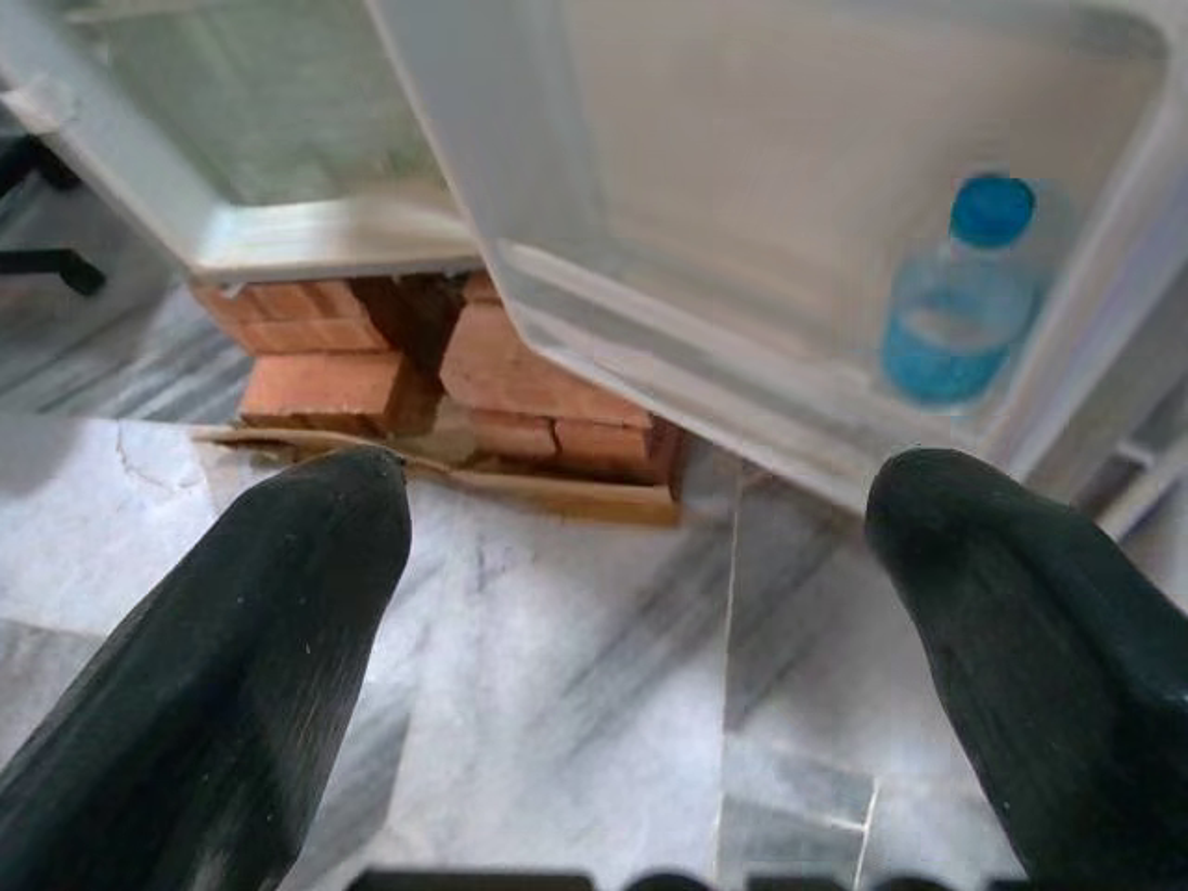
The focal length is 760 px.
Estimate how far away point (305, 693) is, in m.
0.071
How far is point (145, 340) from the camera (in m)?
1.116
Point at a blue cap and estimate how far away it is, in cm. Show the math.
Position in the image: (992, 205)
Endpoints: (955, 202), (1029, 221)
Apparent span = √((1029 − 955)² + (221 − 202)²) = 76 px
Physical span ≈ 2.8 cm
Distance = focal length × physical span / apparent span = 760 × 2.8 / 76 = 28.0 cm
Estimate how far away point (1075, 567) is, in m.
0.067
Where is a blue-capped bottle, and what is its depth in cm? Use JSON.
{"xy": [968, 296], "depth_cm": 32.3}
